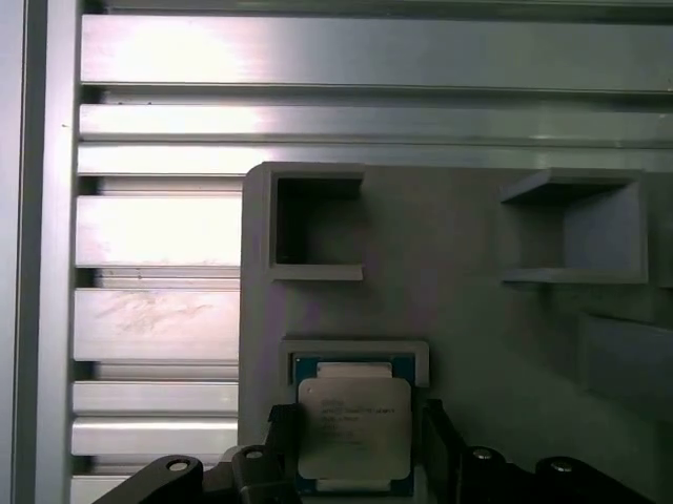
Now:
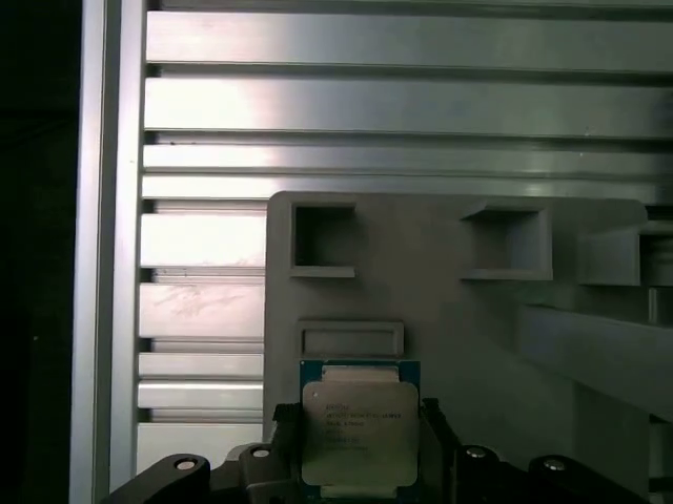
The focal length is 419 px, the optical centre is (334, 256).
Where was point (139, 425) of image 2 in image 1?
[73, 478]
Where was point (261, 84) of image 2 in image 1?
[241, 23]
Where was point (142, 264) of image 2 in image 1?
[78, 262]
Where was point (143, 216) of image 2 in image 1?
[79, 199]
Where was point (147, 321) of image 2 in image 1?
[85, 339]
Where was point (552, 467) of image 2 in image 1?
on the gripper
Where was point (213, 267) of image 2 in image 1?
[173, 266]
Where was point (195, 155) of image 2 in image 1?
[149, 118]
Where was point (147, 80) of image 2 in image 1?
[85, 17]
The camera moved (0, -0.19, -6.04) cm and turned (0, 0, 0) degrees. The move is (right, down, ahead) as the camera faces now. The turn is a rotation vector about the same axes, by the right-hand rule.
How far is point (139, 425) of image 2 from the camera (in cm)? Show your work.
Match in image 1: (73, 478)
Lens distortion: small
Corrected for the turn = (73, 478) rotated by (0, 0, 0) degrees = (73, 478)
Disparity in x = 73 − 139 = -66 px
Pixels from centre = 73 − 334 = -261 px
Depth = (focal length × move right − pixels from centre × move ahead) / disparity = (419 × 0 − (-261) × (-6.04)) / (-66) = (0 − 1576.44) / (-66) = -1576.44 / (-66) = 23.9 cm
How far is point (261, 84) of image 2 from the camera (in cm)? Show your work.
Match in image 1: (241, 23)
Lens distortion: small
Corrected for the turn = (241, 23) rotated by (0, 0, 0) degrees = (241, 23)
Disparity in y = 23 − 84 = -61 px
Pixels from centre = 23 − 256 = -233 px
Depth = (focal length × move down − pixels from centre × move ahead) / disparity = (419 × (-0.19) − (-233) × (-6.04)) / (-61) = (-79.61 − 1407.32) / (-61) = -1486.93 / (-61) = 24.4 cm
